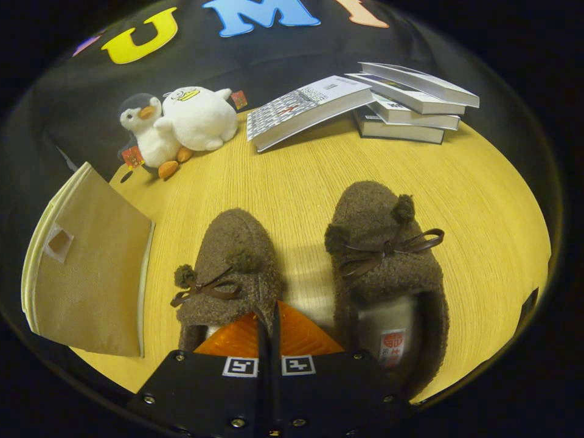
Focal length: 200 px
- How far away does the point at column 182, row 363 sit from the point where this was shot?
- 50 mm
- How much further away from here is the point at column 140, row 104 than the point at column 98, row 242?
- 99 mm
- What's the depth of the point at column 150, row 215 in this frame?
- 321 mm
